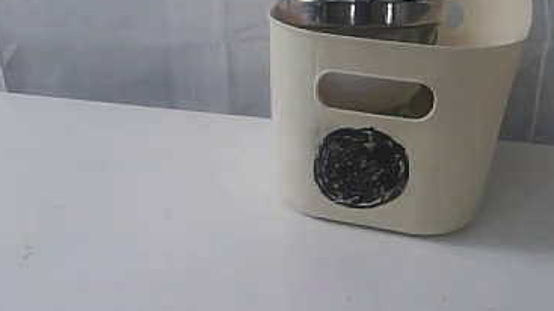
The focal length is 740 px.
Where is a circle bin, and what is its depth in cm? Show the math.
Location: (394, 169)
Edges: (272, 88), (505, 108)
Span in the image = sqrt((505 - 272)^2 + (108 - 88)^2) = 234 px
Real span: about 18.0 cm
Depth = focal length * real span / span in the image = 740 * 18.0 / 234 = 56.9 cm
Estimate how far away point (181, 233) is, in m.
0.589
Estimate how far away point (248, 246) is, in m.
0.571
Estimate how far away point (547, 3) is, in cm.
76.1
